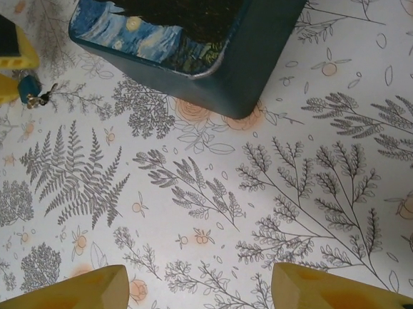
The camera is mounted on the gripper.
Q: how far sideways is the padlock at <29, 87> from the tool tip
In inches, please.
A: left 7.2 in
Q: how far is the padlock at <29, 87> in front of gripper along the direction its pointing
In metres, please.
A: 0.240 m
